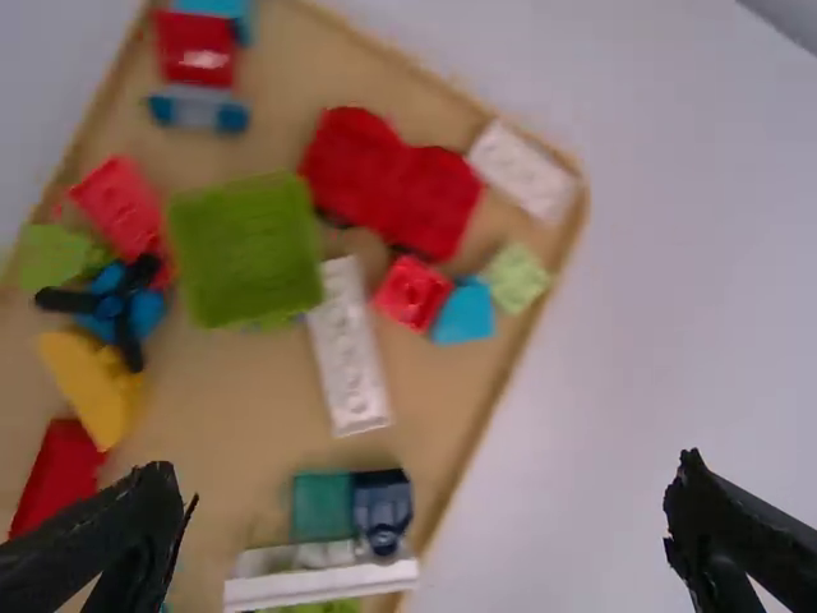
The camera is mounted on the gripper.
Relative to the hand, does the yellow block fall on the left or right? left
